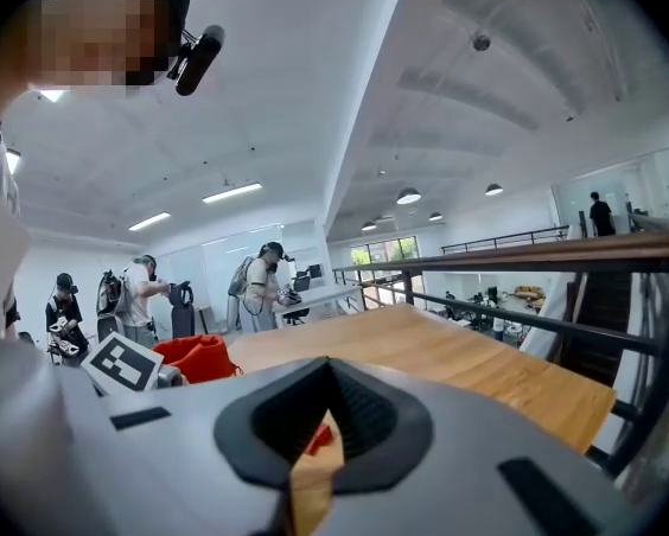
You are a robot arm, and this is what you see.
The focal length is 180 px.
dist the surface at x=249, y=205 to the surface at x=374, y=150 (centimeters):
322
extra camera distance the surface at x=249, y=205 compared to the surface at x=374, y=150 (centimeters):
70
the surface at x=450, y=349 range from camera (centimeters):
43
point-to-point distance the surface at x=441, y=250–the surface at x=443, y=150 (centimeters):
337
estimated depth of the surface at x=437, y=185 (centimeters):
514
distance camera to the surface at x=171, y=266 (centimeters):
379
